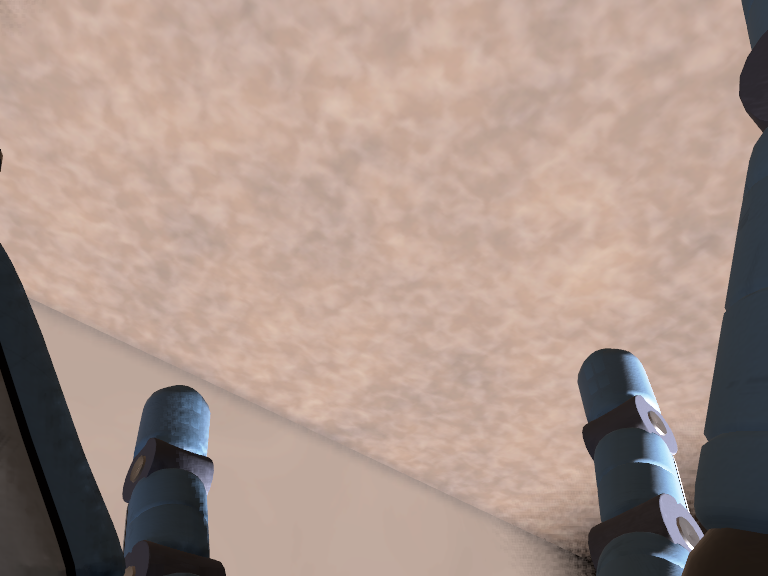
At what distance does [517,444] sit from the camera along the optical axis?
1695mm

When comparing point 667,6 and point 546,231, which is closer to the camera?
point 667,6

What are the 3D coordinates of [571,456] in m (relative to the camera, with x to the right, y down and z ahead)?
(0.506, 0.454, 1.708)

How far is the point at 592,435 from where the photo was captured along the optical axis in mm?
159

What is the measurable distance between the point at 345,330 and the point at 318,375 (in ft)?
0.617

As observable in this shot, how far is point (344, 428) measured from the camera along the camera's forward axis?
1725 millimetres

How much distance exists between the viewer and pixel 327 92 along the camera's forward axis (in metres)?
1.056

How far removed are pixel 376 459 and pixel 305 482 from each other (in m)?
0.253

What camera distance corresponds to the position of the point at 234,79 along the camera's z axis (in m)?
1.057

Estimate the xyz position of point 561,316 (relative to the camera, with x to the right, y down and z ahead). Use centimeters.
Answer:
(38.0, 6.1, 135.5)

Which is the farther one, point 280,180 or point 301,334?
point 301,334

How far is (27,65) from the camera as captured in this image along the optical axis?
42.42 inches

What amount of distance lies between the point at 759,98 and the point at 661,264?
1274 millimetres

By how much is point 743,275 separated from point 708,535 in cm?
2.2

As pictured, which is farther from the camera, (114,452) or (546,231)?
(114,452)

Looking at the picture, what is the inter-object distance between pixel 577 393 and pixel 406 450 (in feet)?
1.678

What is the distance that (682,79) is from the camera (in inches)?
38.66

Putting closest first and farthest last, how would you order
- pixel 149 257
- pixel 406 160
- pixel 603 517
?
pixel 603 517 → pixel 406 160 → pixel 149 257

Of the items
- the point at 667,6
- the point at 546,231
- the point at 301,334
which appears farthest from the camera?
the point at 301,334

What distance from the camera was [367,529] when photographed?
5.478 feet

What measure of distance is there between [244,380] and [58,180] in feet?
2.138

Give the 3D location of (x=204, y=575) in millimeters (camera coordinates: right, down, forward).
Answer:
(-37, 59, 129)

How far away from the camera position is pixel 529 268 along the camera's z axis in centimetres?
127.3
